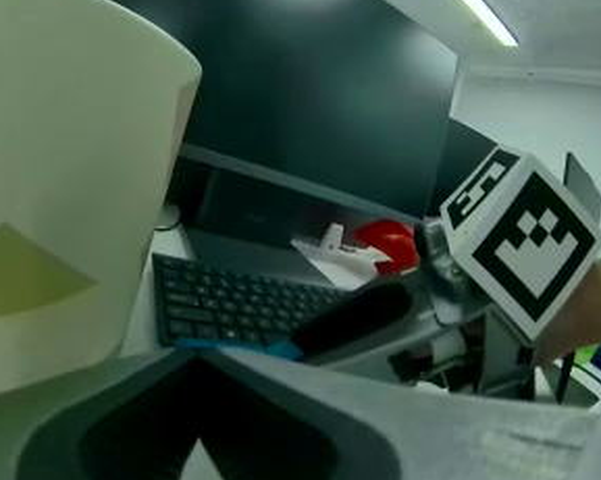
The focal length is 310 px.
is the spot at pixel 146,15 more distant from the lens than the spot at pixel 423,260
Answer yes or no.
yes
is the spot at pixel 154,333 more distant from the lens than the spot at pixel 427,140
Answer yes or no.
no
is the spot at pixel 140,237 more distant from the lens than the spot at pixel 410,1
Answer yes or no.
no
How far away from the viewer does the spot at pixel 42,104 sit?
approximately 0.050 m
